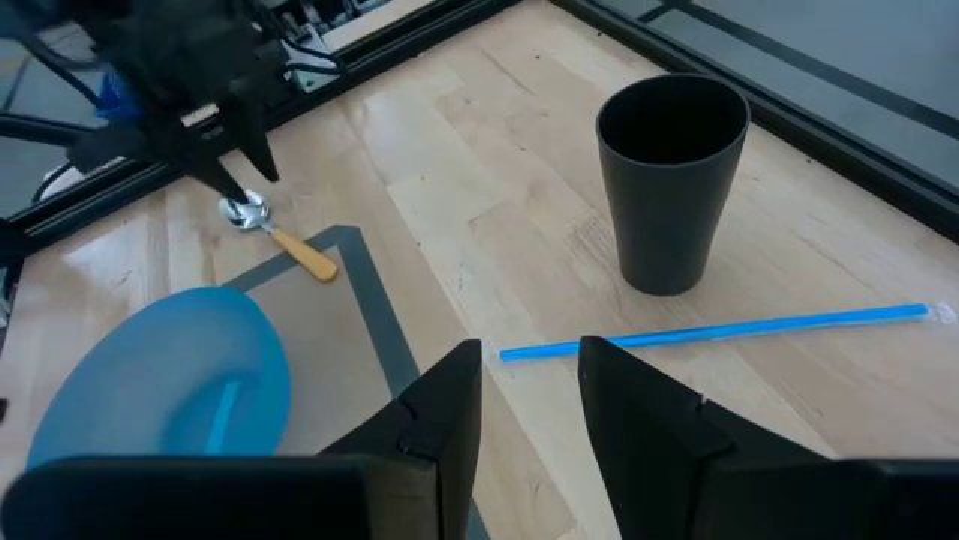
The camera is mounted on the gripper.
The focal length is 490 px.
How wide does the hand have to open to take the black cup? Use a full sentence.
Answer:
A gripper closing on the black cup needs an opening of about 0.070 meters.
If I drew a straight line from the blue straw at <890, 314> to the black cup at <675, 120>, how long would it be? Use a full sentence.
Answer:
Measured point to point, the blue straw at <890, 314> and the black cup at <675, 120> are 0.174 meters apart.
Actual length of the black cup, please. Use a full sentence.
Answer:
In real life, the black cup is about 0.133 meters long.
